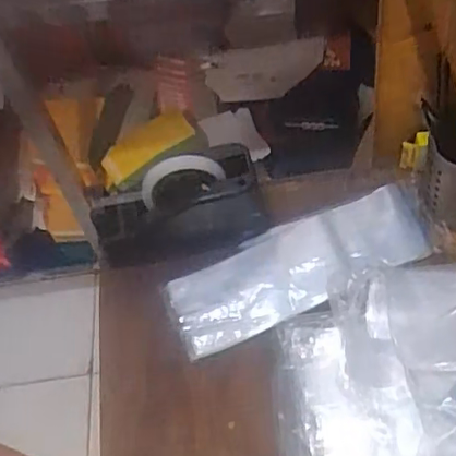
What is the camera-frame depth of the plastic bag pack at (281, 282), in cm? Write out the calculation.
Edge pixels: (172, 323), (418, 209)
Physical size parallel to the image plane ≈ 31.6 cm
Size in the image = √((418 - 172)² + (323 - 209)²) = 271 px
Focal length ≈ 640 px
Distance from the camera = focal length · physical size / size in the image = 640 · 31.6 / 271 = 74.6 cm
